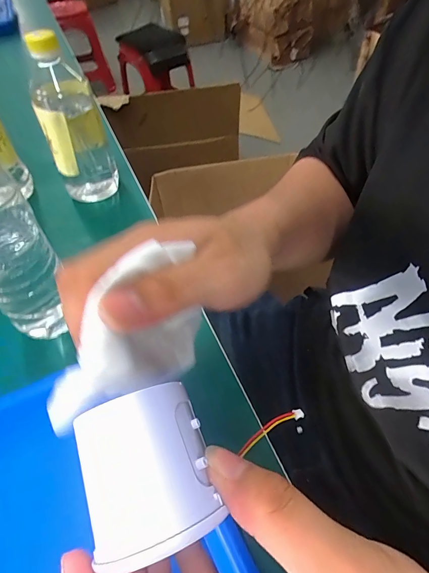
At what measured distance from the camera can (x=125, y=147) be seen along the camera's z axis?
3.523 feet

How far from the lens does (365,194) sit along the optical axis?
290mm

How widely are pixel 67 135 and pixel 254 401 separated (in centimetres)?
37.8

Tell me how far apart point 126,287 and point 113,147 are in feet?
1.330

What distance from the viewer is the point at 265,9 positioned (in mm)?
2277

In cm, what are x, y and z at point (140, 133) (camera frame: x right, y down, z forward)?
(-22.9, -47.5, 105.5)

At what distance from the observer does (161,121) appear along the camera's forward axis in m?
1.039

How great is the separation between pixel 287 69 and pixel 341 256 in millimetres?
2389

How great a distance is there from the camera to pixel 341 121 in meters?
0.321

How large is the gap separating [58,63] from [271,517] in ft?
1.390

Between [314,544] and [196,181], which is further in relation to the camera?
[196,181]

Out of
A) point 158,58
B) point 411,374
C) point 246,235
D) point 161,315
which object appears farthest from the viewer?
point 158,58

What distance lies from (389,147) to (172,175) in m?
0.827

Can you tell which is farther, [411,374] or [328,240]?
[328,240]

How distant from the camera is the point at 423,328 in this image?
272mm

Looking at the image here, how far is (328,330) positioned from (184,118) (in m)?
0.918

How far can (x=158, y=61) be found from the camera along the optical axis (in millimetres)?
1553

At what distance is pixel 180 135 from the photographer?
43.35 inches

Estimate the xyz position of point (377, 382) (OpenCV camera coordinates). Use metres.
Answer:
(0.133, 0.079, 0.278)

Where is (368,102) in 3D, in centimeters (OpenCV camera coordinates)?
(12.7, -15.2, 28.2)

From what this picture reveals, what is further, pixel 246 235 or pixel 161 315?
pixel 246 235

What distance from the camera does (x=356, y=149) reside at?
305mm

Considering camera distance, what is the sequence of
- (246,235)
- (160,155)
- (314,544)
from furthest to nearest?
(160,155) → (246,235) → (314,544)
